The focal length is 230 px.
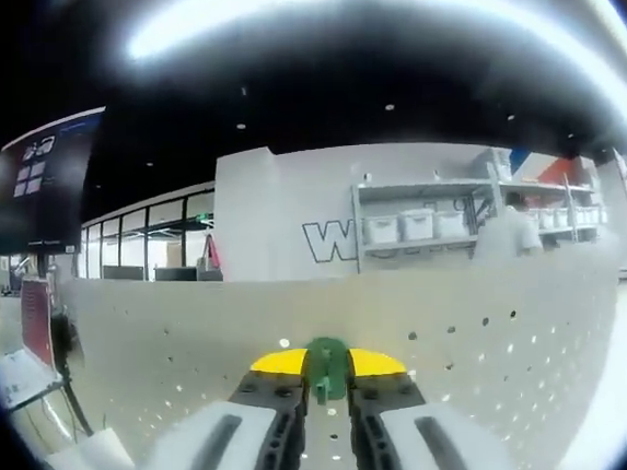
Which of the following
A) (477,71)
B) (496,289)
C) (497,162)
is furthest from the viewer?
(497,162)

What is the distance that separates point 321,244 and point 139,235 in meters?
3.890

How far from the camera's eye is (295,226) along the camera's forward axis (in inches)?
106.39

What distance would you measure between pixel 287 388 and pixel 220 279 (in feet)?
8.793

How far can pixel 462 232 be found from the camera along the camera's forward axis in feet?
6.062

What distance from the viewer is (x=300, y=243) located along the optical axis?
2.676 m

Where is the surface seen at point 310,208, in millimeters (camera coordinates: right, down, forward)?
(-38, -314, 2710)

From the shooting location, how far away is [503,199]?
6.261 ft

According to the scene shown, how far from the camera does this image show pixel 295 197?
274.5 cm

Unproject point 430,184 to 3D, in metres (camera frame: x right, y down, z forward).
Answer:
(1.128, -0.502, 2.011)

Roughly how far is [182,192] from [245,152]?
169.3cm

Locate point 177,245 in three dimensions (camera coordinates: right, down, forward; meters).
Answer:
(-2.428, 0.169, 3.639)

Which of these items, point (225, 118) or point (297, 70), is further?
point (225, 118)

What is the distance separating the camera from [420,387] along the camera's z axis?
112 millimetres

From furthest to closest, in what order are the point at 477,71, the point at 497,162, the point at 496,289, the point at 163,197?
the point at 163,197, the point at 497,162, the point at 477,71, the point at 496,289

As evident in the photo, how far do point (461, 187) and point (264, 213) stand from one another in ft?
7.370

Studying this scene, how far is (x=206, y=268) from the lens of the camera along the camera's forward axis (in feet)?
8.136

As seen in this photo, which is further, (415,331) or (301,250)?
(301,250)

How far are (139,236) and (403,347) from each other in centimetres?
521.7

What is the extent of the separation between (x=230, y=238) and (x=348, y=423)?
273.9cm

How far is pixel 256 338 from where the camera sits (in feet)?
0.432

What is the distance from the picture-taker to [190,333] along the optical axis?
140 mm

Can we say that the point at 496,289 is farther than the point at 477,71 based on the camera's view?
No
